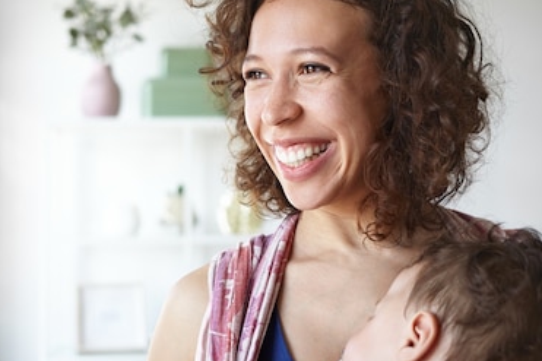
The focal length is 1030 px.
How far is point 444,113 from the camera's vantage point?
128 centimetres

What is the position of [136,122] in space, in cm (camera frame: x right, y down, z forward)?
(-49, -21, 375)

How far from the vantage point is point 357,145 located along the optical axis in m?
1.23

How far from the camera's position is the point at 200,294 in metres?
1.28

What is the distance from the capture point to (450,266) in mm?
1167

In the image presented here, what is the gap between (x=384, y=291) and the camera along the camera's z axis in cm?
127

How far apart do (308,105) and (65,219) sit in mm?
2984

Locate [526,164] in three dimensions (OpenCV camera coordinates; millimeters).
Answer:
(1040, -65, 4189)

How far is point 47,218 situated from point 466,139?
2.82m

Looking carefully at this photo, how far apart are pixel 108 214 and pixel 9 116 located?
601mm

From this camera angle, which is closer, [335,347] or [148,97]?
[335,347]

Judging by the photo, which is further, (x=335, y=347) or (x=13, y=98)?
(x=13, y=98)

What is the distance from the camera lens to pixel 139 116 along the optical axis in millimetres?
4097

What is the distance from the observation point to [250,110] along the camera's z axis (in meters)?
1.25

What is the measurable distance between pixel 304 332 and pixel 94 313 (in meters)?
2.77

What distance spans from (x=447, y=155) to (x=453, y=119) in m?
0.05

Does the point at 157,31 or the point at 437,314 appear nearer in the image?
the point at 437,314

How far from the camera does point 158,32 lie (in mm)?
4122

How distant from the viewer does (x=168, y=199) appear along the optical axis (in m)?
3.91

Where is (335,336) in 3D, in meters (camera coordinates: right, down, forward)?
(0.08, 0.19, 1.24)

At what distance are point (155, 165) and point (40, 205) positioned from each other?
1.56 ft
